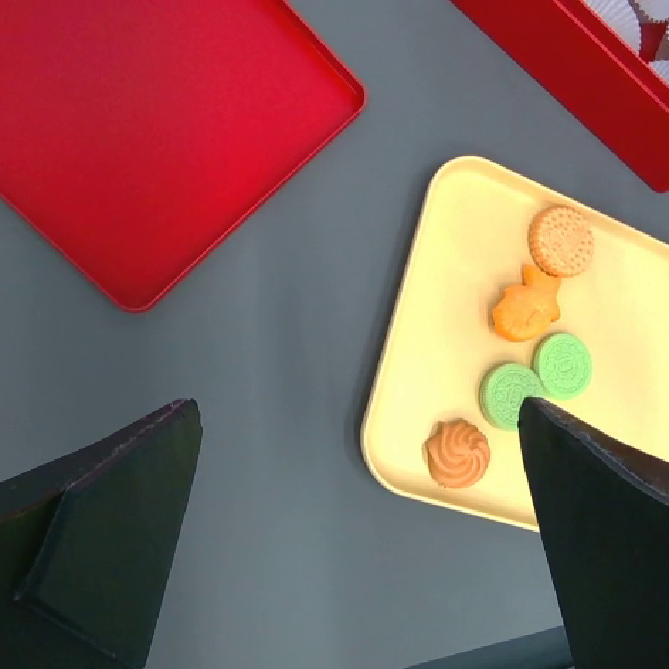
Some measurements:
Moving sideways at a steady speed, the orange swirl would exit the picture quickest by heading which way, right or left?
Right.
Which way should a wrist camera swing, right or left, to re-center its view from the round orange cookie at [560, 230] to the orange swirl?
Left.
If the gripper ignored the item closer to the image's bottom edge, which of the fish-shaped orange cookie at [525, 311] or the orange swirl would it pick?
The fish-shaped orange cookie.
